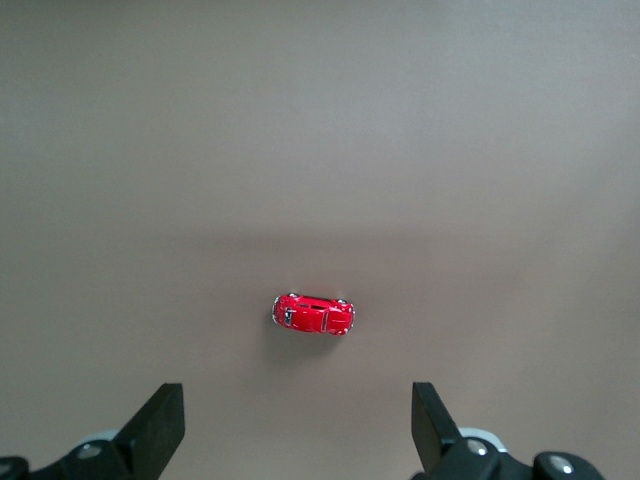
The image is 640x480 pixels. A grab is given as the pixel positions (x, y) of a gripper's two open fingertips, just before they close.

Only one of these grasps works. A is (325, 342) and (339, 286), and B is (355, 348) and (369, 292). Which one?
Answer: A

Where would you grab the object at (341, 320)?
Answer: [[317, 340], [320, 282]]

